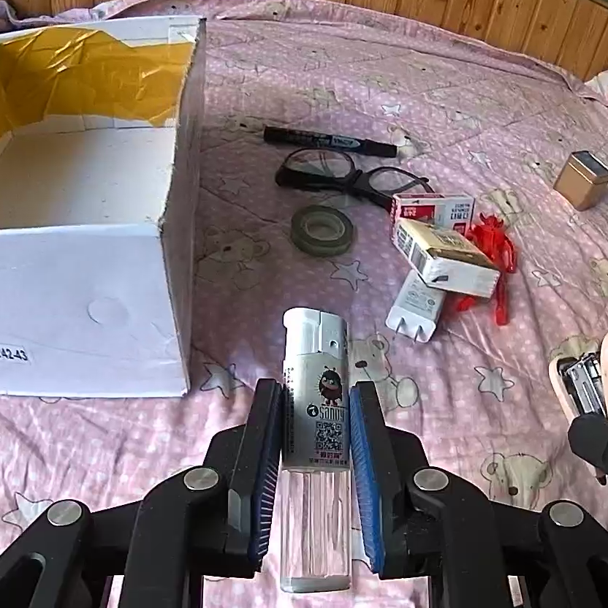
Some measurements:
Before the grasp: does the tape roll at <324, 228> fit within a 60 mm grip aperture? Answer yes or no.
yes
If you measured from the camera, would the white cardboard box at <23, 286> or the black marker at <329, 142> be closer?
white cardboard box
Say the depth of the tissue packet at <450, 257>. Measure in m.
0.273
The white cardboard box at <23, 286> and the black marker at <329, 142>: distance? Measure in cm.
33.4
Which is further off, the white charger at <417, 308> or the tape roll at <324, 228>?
tape roll
